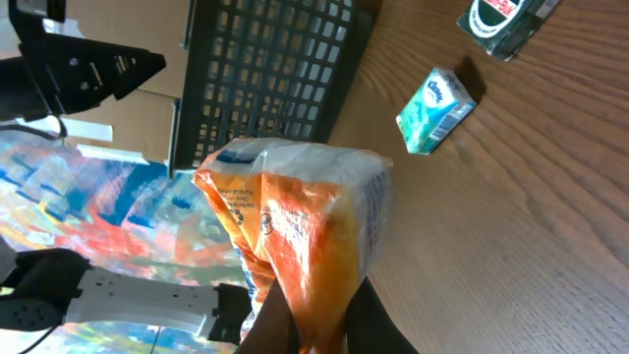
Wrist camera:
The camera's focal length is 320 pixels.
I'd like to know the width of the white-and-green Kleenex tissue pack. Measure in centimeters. About 5.2 centimeters, judging by the image.
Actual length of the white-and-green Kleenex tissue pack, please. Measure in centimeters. Roughly 7.5 centimeters at its longest.
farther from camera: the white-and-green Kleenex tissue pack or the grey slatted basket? The grey slatted basket sits farther back.
